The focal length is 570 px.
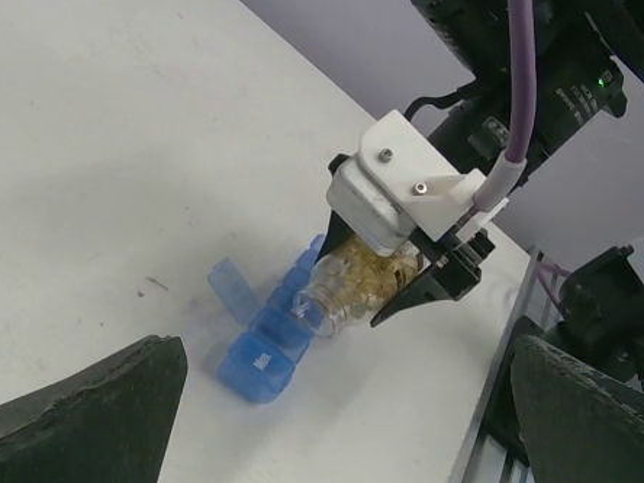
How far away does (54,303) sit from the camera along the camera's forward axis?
31.6 cm

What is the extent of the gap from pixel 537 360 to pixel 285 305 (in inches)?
10.55

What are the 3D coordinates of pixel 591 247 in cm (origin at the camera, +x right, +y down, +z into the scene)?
(36.4, 0.8, 75.5)

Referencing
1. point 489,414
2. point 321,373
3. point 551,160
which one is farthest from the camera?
point 551,160

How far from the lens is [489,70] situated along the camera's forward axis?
0.28 metres

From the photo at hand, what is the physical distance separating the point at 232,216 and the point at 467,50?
240 mm

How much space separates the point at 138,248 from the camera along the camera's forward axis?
1.242ft

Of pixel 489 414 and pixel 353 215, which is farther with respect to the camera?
pixel 489 414

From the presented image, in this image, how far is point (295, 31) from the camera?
83.0 cm

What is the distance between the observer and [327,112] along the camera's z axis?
0.70 m

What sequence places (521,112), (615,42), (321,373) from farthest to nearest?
(321,373)
(615,42)
(521,112)

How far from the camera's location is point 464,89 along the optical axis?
30.7 centimetres

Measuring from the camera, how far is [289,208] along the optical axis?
20.11 inches

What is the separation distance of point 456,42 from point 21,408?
0.814 ft

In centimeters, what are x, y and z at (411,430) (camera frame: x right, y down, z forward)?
(6.4, 13.4, 39.5)

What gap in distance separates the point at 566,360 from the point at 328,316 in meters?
0.24

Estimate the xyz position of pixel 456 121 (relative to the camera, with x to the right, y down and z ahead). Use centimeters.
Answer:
(7.2, -6.4, 30.7)

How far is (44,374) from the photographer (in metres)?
0.28

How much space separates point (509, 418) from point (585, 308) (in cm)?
11.1

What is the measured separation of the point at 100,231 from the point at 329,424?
193mm

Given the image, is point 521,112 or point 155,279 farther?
point 155,279

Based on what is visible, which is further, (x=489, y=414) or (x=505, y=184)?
(x=489, y=414)

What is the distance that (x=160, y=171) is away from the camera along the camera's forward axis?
1.469 feet
